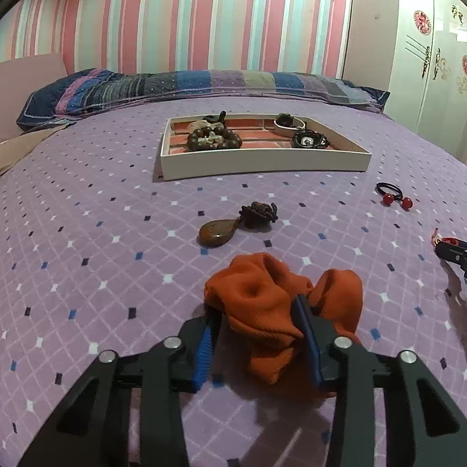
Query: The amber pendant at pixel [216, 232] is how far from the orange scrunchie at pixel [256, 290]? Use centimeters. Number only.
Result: 9.4
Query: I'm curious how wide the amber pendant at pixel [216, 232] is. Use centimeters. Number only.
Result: 3.1
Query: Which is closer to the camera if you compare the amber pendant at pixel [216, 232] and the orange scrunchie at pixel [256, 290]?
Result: orange scrunchie
